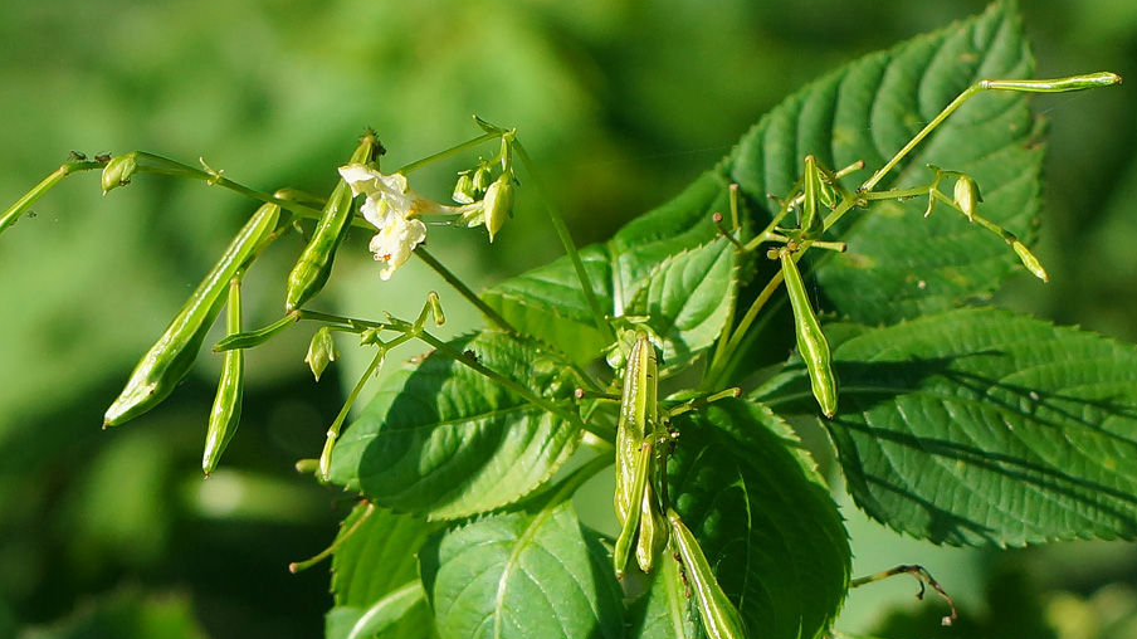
The segment joining the sunlit leaf at pixel <1026, 430> and the elongated seed capsule at pixel <190, 322> has a length of 8 centimeters.
The distance from the camera to the elongated seed capsule at pixel <190, 322> comes out to 19 centimeters.
Relative to the camera, the sunlit leaf at pixel <1026, 430> sits at a depth of 21 centimeters.
From the viewpoint of this photo, the white flower is 19 centimeters away.
Measured from the camera, pixel <596, 415> is 21 centimeters away.
A straight line from the white flower at pixel <390, 214> to pixel <395, 567> would be 4 centimeters long.
The distance from the camera to pixel <395, 567> is 22 centimeters.
